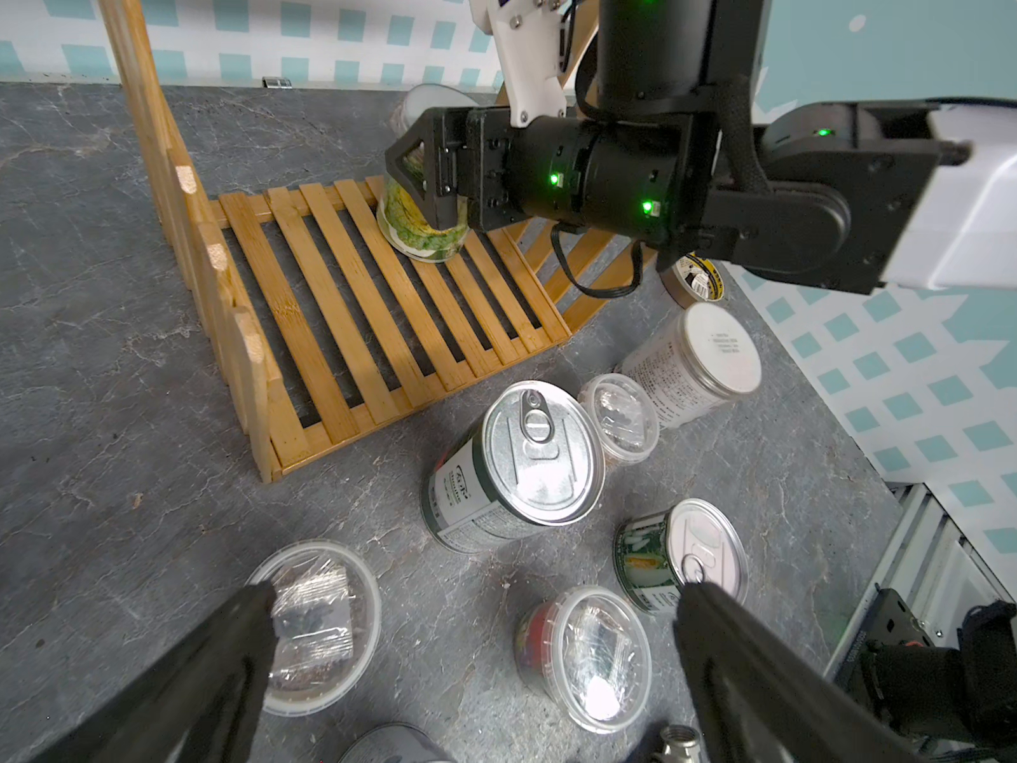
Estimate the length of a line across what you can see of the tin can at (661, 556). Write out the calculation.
Real size ≈ 9.5 cm
Endpoints: (615, 563), (742, 546)
Size in the image = √((742 - 615)² + (563 - 546)²) = 128 px
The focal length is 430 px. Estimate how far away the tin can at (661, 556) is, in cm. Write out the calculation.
Depth = focal length · real size / size in the image = 430 · 9.5 / 128 = 31.9 cm
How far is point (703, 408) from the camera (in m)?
0.373
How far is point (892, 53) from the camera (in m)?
0.486
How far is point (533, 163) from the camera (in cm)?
24.6
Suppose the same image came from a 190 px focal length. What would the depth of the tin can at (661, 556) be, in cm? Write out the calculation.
Depth = focal length · real size / size in the image = 190 · 9.5 / 128 = 14.1 cm
